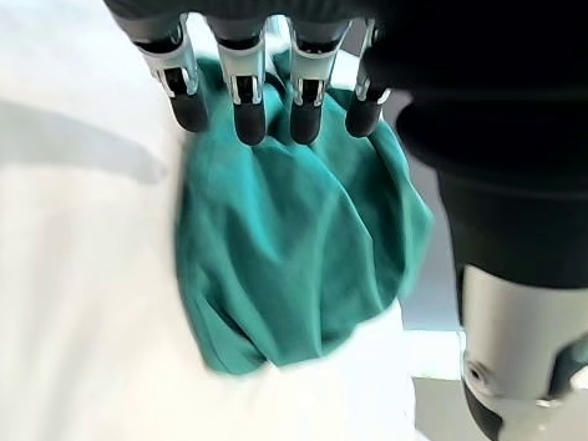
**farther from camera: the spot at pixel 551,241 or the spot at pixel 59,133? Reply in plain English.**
Of the spot at pixel 551,241 and the spot at pixel 59,133, the more remote from the camera is the spot at pixel 59,133.

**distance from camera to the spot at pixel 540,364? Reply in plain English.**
Measured from the camera, the spot at pixel 540,364 is 8.1 cm away.

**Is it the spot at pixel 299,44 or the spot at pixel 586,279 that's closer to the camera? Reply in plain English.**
Weighing the spot at pixel 299,44 against the spot at pixel 586,279 for camera distance, the nearer is the spot at pixel 586,279.

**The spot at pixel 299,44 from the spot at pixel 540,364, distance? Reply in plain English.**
The estimated distance from the spot at pixel 540,364 to the spot at pixel 299,44 is 11.5 cm.

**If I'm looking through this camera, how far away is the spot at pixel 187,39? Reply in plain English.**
Seen from the camera, the spot at pixel 187,39 lies at a depth of 12.1 cm.

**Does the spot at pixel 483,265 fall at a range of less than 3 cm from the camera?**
no

